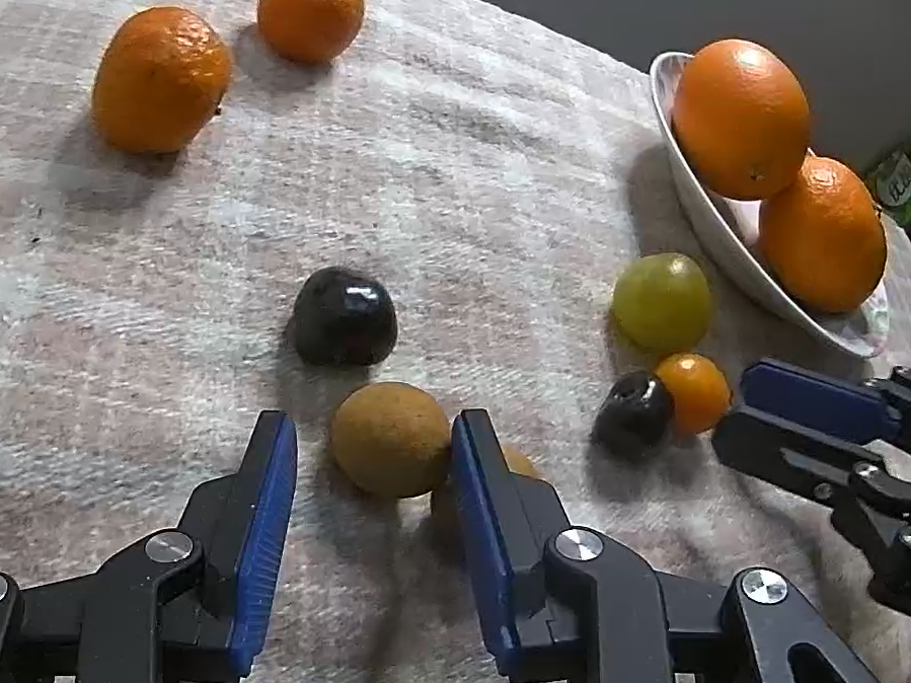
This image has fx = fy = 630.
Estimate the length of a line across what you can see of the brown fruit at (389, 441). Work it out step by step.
True span ~ 2.5 cm
Edges: (389, 381), (389, 500)
Apparent span = 500 - 381 = 119 px
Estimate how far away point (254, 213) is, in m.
0.166
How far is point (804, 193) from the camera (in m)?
0.227
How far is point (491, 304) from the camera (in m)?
0.181
